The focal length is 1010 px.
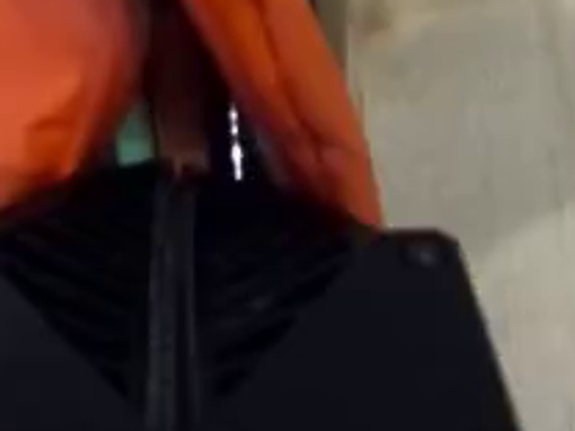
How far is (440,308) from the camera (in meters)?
0.144

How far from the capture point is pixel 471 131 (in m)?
0.270

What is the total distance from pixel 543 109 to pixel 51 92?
0.454 ft

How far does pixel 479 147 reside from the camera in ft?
0.894

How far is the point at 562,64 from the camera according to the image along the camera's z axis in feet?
0.863

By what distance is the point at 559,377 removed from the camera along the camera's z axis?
310mm

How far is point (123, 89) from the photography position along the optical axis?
18.5 cm

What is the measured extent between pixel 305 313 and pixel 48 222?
0.046 m

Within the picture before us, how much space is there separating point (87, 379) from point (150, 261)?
30mm

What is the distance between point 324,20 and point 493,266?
87mm

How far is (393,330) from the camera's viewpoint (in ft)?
0.457

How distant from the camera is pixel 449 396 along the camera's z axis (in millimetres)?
128

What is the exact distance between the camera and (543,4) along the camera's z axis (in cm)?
25.5

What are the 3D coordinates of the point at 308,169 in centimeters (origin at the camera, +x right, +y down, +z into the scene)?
(0.3, -0.8, 18.3)

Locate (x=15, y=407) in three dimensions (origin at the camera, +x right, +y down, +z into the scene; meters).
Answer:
(-0.033, 0.023, 0.123)

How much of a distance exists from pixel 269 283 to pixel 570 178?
0.152 meters

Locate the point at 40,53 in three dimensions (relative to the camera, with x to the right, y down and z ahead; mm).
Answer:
(-46, -30, 181)
